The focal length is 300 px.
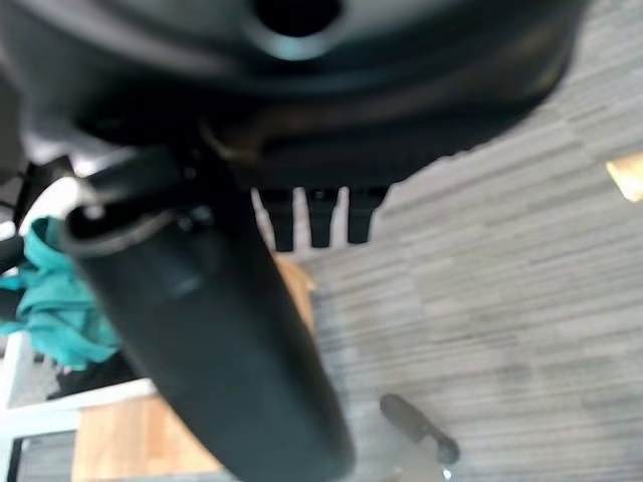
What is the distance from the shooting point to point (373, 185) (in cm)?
8.6

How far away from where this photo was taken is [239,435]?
7.9cm

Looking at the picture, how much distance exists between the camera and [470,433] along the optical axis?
645 millimetres

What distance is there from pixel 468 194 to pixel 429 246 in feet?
0.576

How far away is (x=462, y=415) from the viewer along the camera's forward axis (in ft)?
2.173

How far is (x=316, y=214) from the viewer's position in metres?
0.125

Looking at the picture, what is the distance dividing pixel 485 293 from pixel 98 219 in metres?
0.800

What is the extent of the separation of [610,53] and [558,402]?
872 millimetres

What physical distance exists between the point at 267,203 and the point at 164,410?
56.1 centimetres

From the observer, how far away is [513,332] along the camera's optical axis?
66.7 cm

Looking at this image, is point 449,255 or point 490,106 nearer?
point 490,106

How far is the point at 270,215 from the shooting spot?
131 millimetres

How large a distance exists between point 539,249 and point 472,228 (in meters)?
0.150

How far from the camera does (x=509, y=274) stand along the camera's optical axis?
2.328 feet

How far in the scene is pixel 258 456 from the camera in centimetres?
8.3

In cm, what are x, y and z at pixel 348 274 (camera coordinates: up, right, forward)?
(-7.1, 8.4, 91.1)

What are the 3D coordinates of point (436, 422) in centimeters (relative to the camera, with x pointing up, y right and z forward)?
(-38.4, 26.1, 68.2)

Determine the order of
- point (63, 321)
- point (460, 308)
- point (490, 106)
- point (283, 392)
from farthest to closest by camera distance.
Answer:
point (460, 308)
point (63, 321)
point (283, 392)
point (490, 106)

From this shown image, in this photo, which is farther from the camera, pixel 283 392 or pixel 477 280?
pixel 477 280

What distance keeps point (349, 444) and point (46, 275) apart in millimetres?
437

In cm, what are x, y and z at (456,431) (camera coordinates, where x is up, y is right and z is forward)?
(-39.1, 29.6, 65.8)

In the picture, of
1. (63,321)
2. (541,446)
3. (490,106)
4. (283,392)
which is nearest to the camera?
(490,106)

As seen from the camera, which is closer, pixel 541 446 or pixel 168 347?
pixel 168 347
